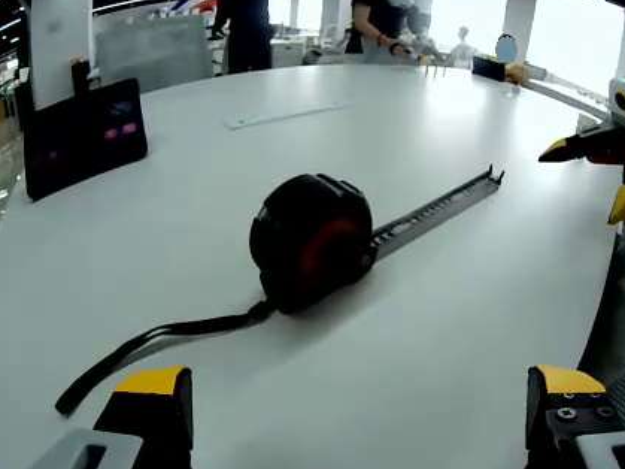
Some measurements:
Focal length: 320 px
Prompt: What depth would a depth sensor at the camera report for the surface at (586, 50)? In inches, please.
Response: 108.2

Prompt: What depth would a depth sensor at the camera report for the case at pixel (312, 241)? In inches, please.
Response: 7.3

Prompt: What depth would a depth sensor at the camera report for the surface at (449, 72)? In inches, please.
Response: 56.5

